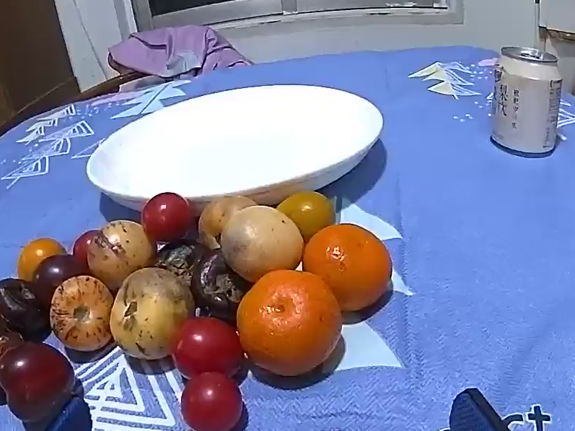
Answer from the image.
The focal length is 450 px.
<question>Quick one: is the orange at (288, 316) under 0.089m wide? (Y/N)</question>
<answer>Y</answer>
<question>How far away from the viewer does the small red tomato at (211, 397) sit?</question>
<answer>0.173m</answer>
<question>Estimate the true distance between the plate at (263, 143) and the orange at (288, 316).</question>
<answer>0.261m</answer>
